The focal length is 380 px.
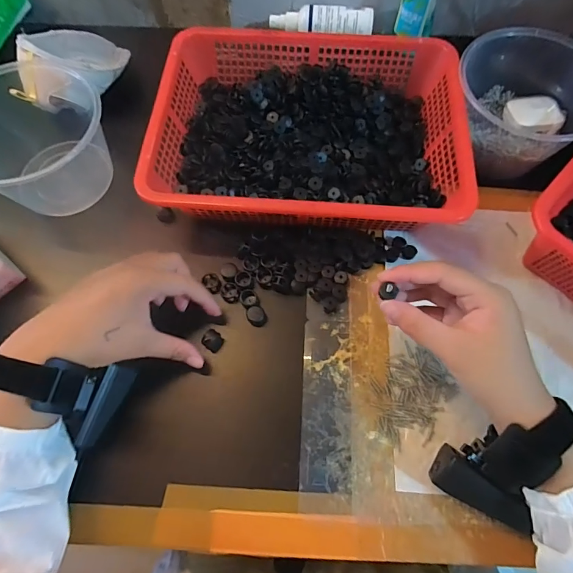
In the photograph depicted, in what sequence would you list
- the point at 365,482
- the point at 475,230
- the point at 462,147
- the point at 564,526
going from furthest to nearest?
the point at 475,230 → the point at 462,147 → the point at 365,482 → the point at 564,526

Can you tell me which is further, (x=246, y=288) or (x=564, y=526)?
(x=246, y=288)

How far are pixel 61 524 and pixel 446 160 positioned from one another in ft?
1.438

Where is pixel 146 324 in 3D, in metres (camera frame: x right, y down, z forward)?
(-0.112, 0.031, 0.305)

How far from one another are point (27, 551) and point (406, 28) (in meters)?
0.624

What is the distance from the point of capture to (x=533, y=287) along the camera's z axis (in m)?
0.369

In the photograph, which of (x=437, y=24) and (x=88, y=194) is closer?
(x=88, y=194)

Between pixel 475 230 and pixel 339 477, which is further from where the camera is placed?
pixel 475 230

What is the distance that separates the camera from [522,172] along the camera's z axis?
0.408 metres

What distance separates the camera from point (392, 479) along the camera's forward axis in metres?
0.309

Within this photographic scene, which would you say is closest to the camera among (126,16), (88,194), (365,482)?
(365,482)

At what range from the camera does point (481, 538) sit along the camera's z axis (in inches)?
11.60

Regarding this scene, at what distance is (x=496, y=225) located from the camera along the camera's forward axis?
1.310ft

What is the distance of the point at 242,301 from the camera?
36.7 cm

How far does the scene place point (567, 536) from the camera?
0.806 feet

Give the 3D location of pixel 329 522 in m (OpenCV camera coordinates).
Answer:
(0.034, 0.186, 0.299)

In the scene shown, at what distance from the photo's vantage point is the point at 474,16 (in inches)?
18.89

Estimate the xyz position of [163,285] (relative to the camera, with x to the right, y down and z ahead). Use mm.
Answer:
(-100, -1, 312)

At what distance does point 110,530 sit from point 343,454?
0.192 metres

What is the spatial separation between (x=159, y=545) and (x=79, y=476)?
83mm

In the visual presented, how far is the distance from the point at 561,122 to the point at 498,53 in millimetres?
96

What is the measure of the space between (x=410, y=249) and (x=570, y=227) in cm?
13.9

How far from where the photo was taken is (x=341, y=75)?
0.421 metres
